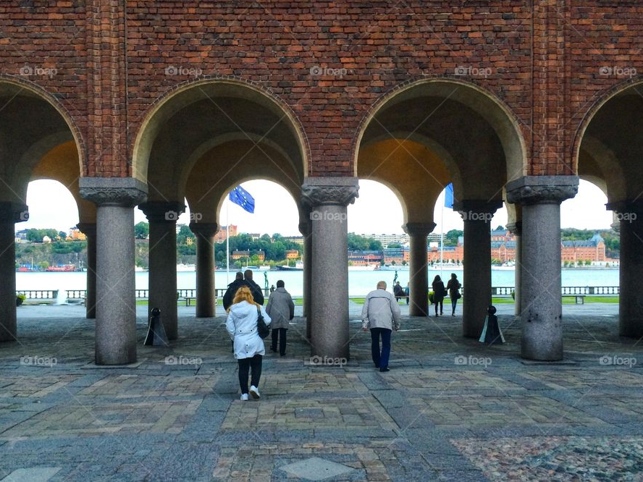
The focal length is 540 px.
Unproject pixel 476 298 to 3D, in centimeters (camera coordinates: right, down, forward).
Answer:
(402, 149, 1417)

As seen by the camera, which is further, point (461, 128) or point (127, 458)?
point (461, 128)

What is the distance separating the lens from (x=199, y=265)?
63.4 ft

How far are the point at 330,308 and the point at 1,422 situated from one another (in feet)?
17.6

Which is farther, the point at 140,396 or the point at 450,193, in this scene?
the point at 450,193

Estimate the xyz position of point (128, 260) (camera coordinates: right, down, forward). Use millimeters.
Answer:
(-3525, 350, 9907)

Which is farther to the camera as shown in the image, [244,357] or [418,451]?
[244,357]

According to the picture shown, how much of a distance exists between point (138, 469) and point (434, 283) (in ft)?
53.9

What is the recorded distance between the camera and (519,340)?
13.4 meters

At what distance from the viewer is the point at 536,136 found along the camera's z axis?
991 centimetres

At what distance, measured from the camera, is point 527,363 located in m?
10.0

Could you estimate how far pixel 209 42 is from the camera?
9.76 metres

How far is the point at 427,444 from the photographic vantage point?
556cm

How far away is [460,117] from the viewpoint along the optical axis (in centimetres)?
1328

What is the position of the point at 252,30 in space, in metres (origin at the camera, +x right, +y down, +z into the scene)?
(-1.25, -3.79, 9.81)

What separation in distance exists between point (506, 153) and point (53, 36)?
865 centimetres

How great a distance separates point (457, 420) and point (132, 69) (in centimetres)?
789

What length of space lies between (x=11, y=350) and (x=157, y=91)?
693 cm

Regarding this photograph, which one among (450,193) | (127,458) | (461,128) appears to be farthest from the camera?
(450,193)

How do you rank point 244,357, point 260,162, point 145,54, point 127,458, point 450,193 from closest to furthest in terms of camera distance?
point 127,458, point 244,357, point 145,54, point 260,162, point 450,193

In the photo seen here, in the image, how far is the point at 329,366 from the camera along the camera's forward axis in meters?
9.80

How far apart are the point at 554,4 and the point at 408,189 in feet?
32.9

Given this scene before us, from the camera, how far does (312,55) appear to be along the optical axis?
9.83 m
